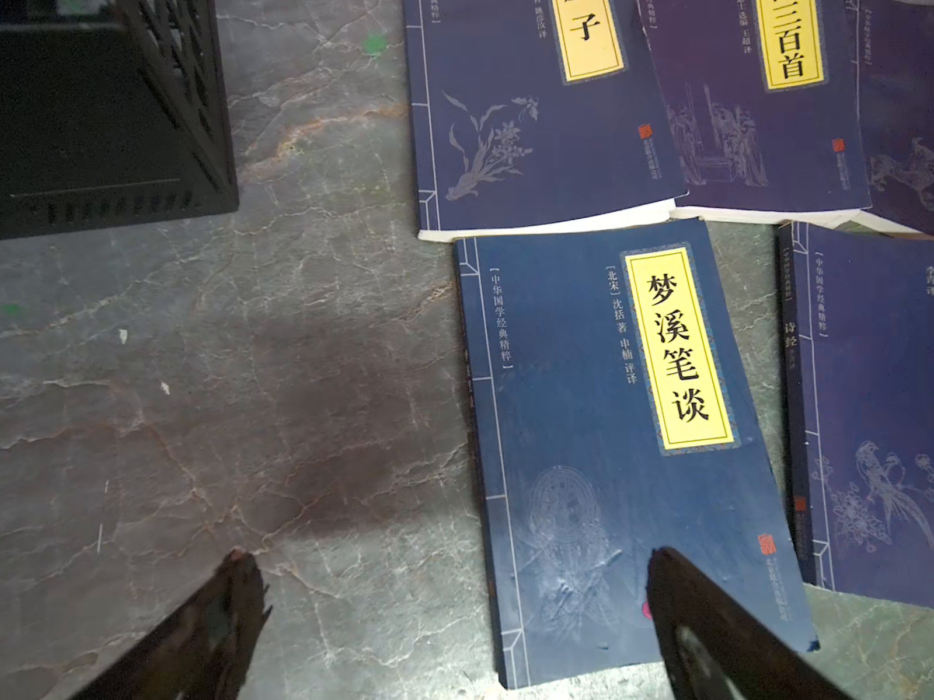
* **end effector lateral offset to the book located at column 625, row 465:** Right 0.079 m.
* **tool tip to the book located at column 625, row 465 along axis:** 0.077 m.
